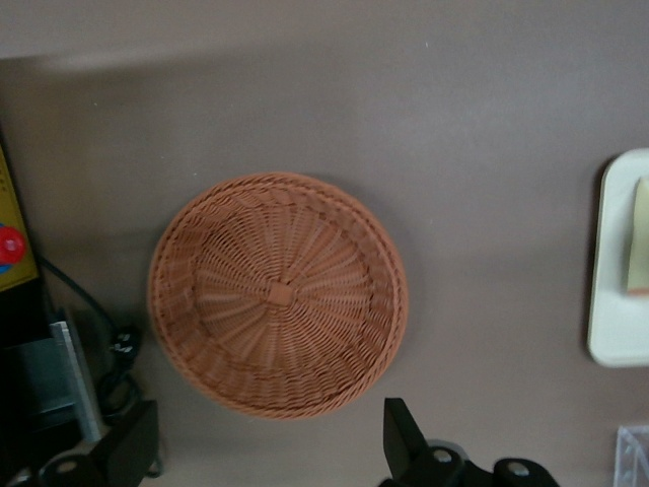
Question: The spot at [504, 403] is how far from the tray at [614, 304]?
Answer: It's about 185 mm.

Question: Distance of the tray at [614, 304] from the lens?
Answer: 484 mm from the camera.

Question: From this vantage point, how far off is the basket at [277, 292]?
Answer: Approximately 481 mm.

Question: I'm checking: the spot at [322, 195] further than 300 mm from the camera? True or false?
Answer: True

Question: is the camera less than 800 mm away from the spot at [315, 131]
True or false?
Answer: True

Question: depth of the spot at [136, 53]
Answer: 441 mm, roughly.

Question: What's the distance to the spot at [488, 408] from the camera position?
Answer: About 522 mm.

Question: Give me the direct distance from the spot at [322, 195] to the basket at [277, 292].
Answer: It comes to 139 mm.

